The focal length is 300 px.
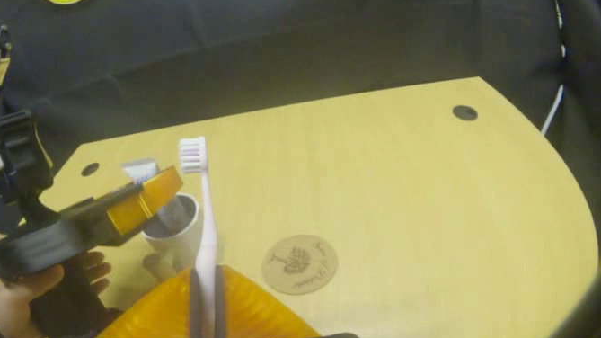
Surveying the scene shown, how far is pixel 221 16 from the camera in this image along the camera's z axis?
51.5 cm

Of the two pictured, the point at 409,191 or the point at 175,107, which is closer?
the point at 409,191

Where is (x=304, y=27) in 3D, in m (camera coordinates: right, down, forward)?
(0.027, -0.323, 0.533)

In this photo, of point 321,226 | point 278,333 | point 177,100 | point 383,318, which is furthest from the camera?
point 177,100

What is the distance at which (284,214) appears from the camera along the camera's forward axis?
41.5cm

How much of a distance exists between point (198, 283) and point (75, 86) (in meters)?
0.839

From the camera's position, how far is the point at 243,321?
0.096 m

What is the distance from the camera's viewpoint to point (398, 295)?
0.298 m

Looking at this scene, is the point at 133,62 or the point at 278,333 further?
the point at 133,62

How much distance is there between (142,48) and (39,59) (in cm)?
38.6

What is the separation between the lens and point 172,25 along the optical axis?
52.6 centimetres

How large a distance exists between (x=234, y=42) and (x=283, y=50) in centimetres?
10.9

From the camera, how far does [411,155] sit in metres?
0.472

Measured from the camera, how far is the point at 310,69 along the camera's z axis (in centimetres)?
60.6

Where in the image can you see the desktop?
[420,204]

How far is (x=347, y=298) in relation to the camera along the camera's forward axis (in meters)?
0.304

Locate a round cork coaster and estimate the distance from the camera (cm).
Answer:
(299, 264), 34.6 cm

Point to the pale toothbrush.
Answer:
[205, 222]

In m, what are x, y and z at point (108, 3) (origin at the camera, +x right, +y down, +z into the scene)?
(-0.423, -0.460, 0.469)

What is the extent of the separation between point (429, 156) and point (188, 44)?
0.560 meters
